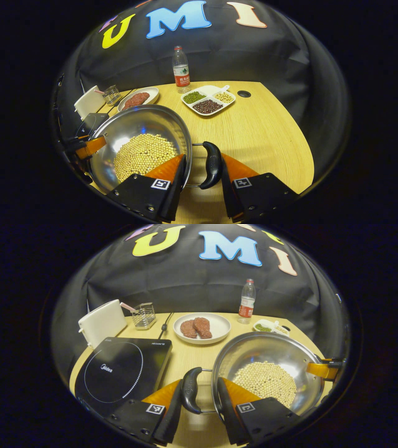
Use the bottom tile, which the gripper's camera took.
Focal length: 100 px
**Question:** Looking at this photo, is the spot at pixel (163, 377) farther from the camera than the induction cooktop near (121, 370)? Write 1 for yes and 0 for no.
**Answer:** 1

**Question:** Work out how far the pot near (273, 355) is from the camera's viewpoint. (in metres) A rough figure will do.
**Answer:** 0.22 m

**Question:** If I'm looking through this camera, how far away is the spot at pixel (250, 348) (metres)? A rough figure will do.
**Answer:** 0.22 m

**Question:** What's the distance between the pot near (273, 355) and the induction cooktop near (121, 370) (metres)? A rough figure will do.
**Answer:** 0.38 m

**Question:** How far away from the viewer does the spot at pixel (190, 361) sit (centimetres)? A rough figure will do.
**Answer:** 26 cm

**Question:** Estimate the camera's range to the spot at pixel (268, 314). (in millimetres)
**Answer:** 513 mm

